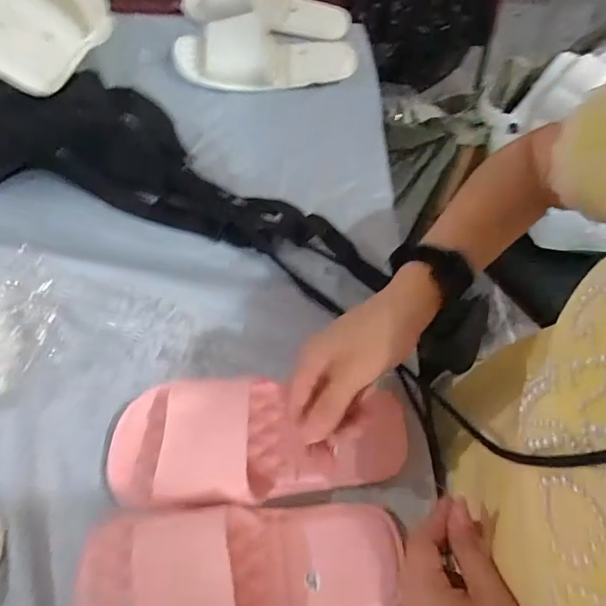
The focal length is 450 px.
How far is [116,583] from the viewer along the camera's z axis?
32.7 cm

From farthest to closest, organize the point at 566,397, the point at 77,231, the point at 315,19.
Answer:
the point at 315,19 > the point at 77,231 > the point at 566,397

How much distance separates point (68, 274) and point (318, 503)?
30.3cm

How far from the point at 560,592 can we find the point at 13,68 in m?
0.61

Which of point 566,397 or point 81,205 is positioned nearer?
point 566,397

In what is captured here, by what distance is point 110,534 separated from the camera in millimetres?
343

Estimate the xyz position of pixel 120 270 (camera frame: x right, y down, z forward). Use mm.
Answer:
(-173, -31, 430)

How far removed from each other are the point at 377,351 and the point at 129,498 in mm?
221

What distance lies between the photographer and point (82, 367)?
39.4cm

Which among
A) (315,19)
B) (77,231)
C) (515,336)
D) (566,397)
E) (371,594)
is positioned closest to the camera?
(566,397)

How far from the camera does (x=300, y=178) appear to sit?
0.51 meters

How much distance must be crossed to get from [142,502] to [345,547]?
0.16 meters

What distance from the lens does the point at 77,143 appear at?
49.5 centimetres

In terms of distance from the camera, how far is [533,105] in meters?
0.59

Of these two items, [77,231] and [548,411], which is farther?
[77,231]

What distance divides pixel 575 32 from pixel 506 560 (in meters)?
2.33

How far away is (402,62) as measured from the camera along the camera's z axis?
110.2 centimetres

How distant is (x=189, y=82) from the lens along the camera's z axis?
571mm

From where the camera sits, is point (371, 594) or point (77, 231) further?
point (77, 231)

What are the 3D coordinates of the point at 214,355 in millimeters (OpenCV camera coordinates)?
(-79, 47, 406)

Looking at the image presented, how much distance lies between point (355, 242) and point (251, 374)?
169mm

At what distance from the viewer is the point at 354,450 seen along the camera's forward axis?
376 millimetres

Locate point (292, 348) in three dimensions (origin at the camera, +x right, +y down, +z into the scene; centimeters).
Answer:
(-0.9, 4.1, 40.8)
